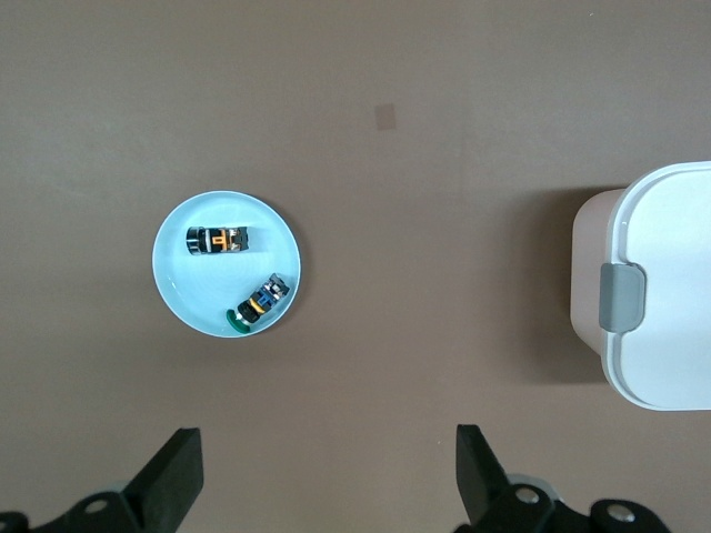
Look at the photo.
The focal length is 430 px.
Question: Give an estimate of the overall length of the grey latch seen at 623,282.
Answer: ~0.064 m.

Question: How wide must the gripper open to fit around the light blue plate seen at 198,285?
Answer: ~0.186 m.

